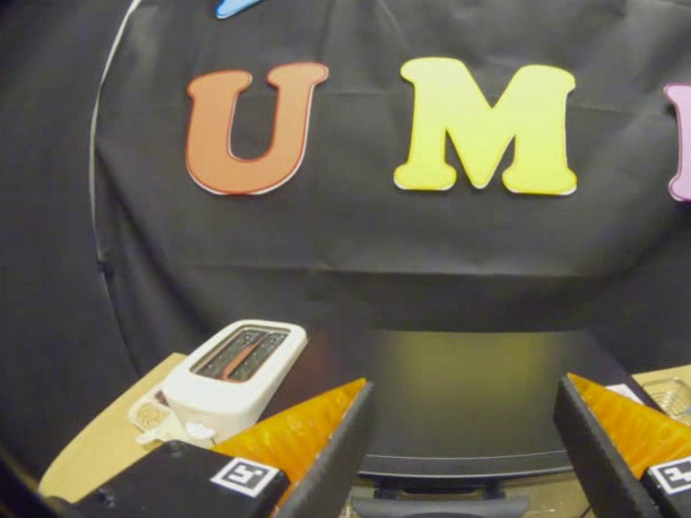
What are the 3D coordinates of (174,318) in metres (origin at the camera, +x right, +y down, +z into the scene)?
(-0.397, 0.148, 0.738)

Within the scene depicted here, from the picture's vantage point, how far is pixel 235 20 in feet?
2.078

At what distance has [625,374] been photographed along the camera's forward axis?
238 mm

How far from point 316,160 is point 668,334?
2.697 ft

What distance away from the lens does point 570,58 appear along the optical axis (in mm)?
509

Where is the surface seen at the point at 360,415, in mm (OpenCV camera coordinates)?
(1, 67, 126)

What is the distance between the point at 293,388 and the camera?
0.293 m

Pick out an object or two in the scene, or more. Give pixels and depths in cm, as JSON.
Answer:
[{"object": "white pop-up toaster", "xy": [238, 374], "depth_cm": 35.9}, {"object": "door handle", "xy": [441, 514], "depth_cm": 16.4}, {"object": "toaster oven", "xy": [458, 397], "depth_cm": 26.2}]

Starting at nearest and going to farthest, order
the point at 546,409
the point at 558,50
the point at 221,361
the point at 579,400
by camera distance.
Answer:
1. the point at 579,400
2. the point at 546,409
3. the point at 221,361
4. the point at 558,50

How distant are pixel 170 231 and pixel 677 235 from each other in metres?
1.032

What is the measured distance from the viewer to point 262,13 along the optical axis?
621 mm

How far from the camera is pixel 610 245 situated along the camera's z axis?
1.723 ft

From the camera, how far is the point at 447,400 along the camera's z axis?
0.849 feet

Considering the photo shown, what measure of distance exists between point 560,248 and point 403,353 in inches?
15.86

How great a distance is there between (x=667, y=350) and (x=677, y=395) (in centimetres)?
33.7

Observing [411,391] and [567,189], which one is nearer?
[411,391]

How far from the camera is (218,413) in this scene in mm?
294

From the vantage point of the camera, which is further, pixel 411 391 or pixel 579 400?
pixel 411 391
